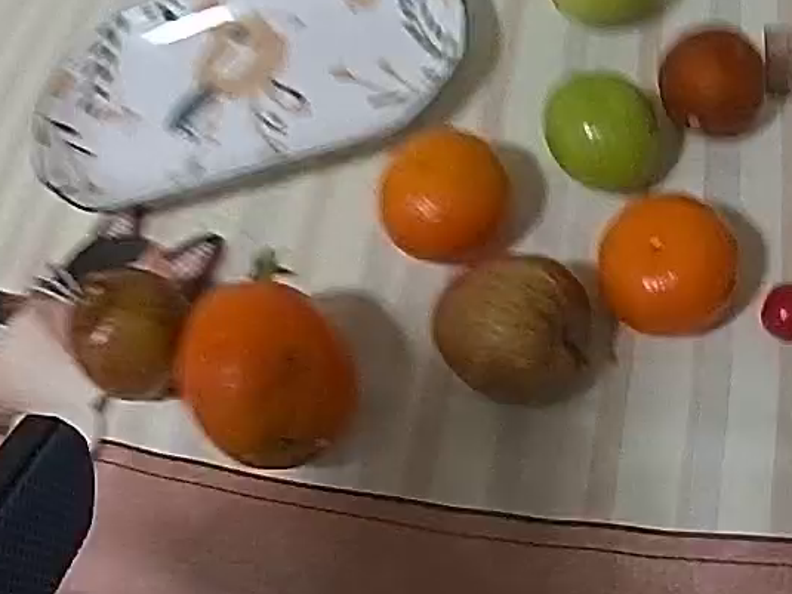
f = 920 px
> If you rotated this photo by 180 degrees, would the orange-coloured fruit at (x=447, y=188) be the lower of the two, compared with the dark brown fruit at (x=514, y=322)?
yes
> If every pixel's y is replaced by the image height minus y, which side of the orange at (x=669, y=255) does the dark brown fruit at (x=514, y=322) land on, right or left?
left
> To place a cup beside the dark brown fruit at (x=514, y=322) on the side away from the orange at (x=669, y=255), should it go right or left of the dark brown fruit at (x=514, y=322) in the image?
left
